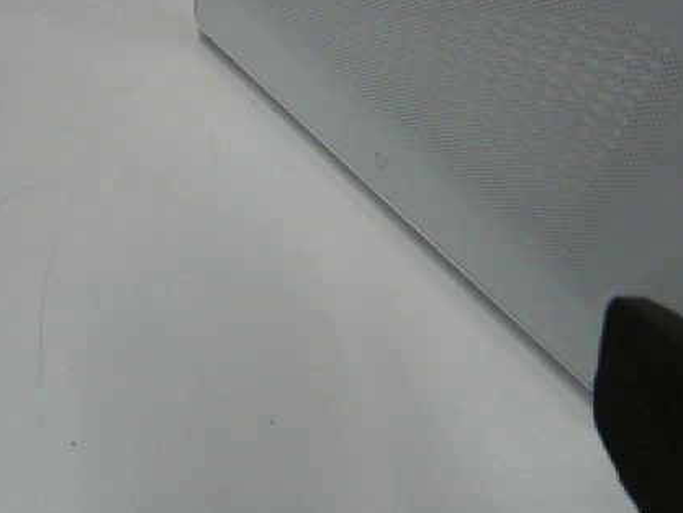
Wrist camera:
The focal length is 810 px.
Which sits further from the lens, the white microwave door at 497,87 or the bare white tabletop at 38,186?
the bare white tabletop
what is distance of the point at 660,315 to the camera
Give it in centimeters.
11.6 cm
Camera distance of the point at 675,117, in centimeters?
28.7 cm
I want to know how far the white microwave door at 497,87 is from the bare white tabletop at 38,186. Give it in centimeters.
26.0 cm
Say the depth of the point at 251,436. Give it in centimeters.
38.4 cm
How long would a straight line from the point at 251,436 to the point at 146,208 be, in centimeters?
14.3 cm
